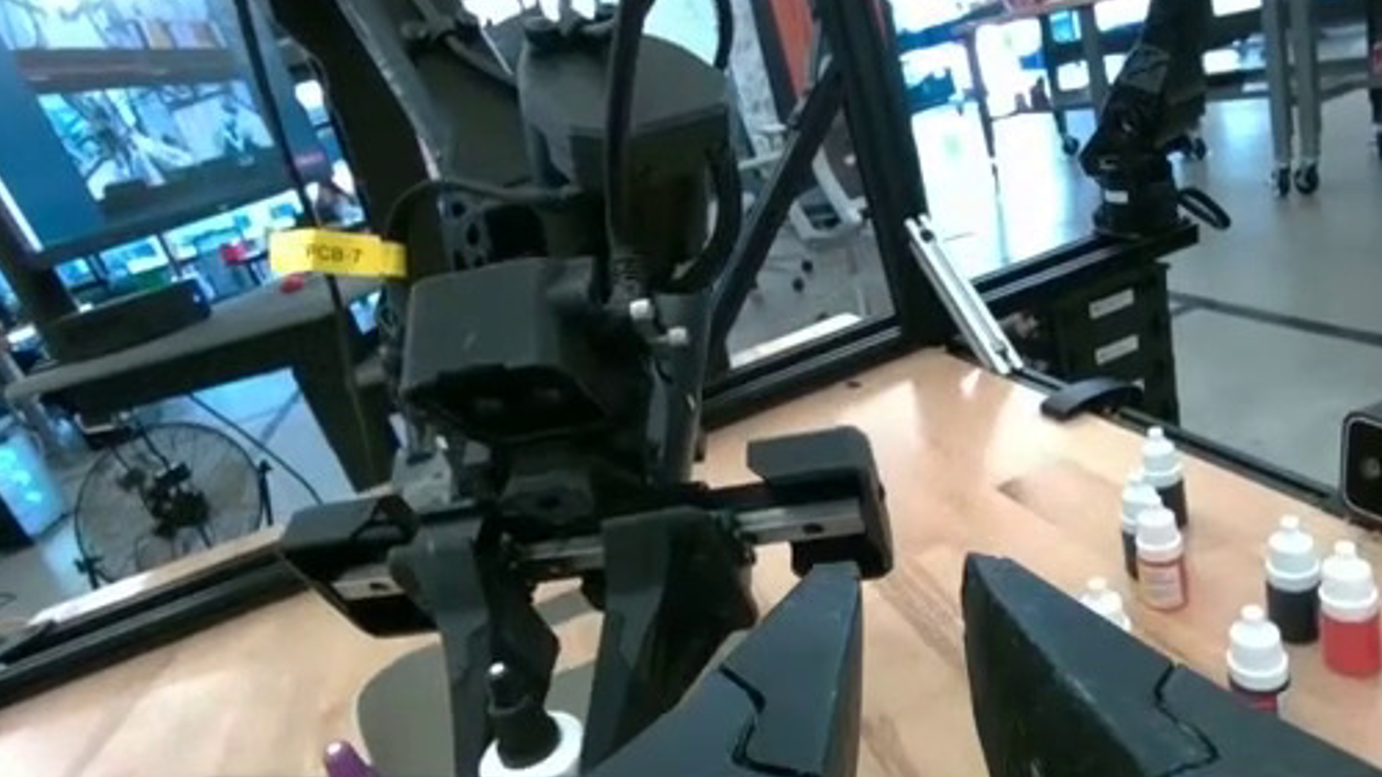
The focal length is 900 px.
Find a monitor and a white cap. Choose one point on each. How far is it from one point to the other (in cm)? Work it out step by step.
Monitor: pixel (89, 84), depth ~ 103.7 cm
White cap: pixel (1259, 662), depth ~ 28.0 cm
Offset across the image ~ 109.9 cm
Depth offset = 103.7 - 28.0 = 75.7 cm
Straight-line distance = sqrt(offset across the image**2 + depth offset**2) = sqrt(109.9**2 + 75.7**2) = 133.4 cm
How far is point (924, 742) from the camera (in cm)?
33.3
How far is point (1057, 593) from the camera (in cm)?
9.4
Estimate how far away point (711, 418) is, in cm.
68.8
